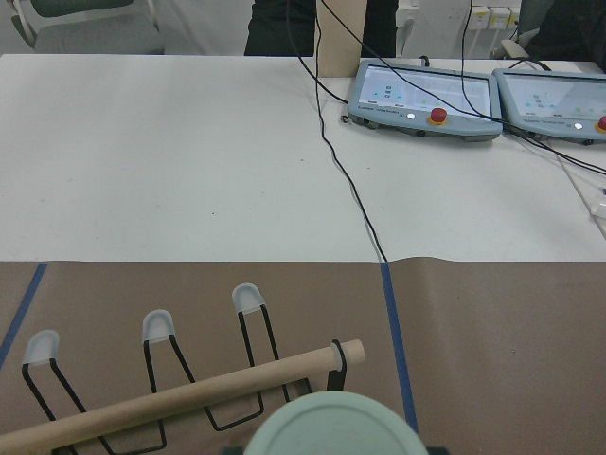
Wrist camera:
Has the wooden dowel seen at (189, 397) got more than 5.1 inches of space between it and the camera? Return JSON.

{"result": true}

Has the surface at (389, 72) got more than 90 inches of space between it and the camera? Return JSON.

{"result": false}

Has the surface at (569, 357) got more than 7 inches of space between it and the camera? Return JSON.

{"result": true}

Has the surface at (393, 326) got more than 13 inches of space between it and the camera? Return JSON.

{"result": true}

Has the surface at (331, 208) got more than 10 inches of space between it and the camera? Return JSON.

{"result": true}

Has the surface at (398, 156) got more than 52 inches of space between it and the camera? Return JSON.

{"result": false}

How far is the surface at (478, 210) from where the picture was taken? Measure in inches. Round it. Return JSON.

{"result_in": 29}

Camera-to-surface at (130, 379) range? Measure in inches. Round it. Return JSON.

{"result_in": 17}

